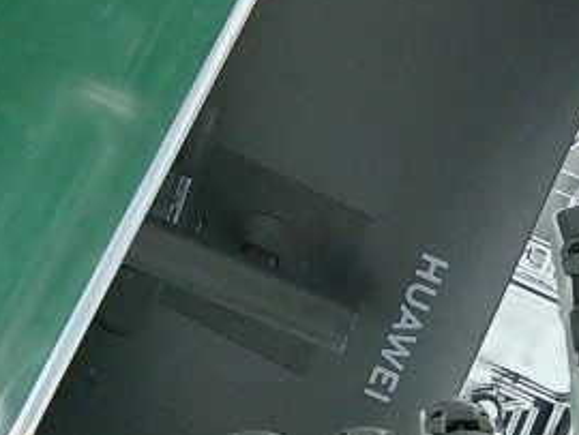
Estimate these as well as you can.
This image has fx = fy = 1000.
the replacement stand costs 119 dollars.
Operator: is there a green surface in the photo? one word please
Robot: yes
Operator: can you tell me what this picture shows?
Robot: a tilted close-up of the dark back of a huawei device with a stand-like bar attached, next to a green surface with a pale edge, with parts of a gripper at the edges.
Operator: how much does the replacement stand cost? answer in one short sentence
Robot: it costs 119 dollars.
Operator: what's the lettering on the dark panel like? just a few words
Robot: light grey capital letters
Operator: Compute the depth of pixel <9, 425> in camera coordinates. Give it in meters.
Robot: 0.286 m.
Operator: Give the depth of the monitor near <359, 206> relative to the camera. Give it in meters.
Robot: 0.678 m.
